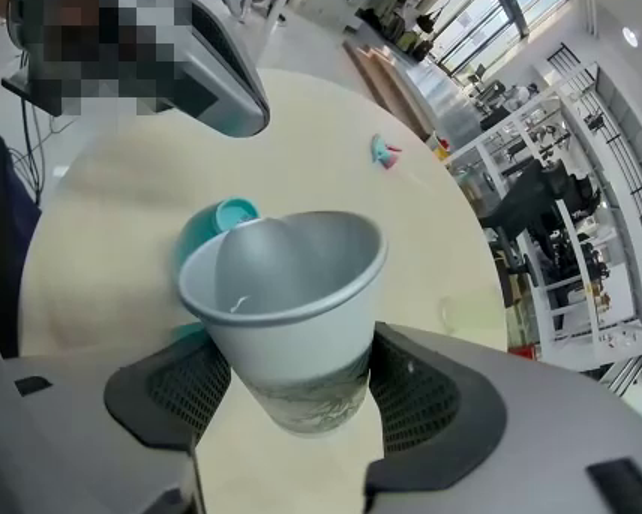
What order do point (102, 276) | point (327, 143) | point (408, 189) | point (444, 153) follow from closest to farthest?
point (102, 276) < point (327, 143) < point (408, 189) < point (444, 153)

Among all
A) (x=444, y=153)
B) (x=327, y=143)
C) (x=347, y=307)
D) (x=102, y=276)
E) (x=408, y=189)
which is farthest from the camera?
(x=444, y=153)

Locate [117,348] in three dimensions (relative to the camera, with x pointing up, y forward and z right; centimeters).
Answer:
(-9.1, 15.6, -17.7)

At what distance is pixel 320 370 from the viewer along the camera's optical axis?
0.243ft

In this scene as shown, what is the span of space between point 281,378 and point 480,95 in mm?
7547

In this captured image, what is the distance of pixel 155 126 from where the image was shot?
21.3 cm

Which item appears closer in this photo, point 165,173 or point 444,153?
point 165,173

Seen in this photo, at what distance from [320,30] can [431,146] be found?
89.50 inches

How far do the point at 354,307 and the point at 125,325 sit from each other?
21.5 centimetres

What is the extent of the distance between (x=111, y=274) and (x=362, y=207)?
13.94 inches

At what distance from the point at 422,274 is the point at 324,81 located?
480 mm

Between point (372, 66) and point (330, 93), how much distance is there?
289.3cm

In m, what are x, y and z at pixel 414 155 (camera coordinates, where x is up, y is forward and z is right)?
(0.263, 0.544, 0.255)

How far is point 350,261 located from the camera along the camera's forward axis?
0.321 ft

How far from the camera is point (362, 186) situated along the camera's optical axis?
15.35 inches

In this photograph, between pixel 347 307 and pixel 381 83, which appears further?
pixel 381 83

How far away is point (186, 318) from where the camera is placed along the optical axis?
198mm

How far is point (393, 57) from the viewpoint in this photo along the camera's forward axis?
2.630m

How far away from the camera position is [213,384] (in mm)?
84

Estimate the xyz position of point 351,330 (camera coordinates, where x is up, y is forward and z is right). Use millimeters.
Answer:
(-23, 72, 10)

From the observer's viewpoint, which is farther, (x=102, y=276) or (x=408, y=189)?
(x=408, y=189)

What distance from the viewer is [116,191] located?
0.178m

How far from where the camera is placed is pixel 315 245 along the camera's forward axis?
10.3cm
